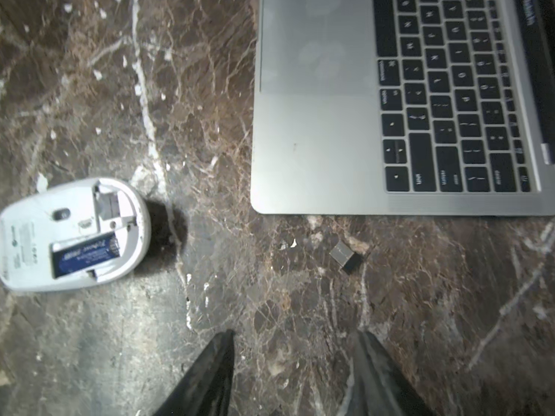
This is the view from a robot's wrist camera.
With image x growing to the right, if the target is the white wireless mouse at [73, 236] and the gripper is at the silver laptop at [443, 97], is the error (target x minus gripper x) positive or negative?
negative
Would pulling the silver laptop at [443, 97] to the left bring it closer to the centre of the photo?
yes
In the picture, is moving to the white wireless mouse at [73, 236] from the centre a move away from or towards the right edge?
away from
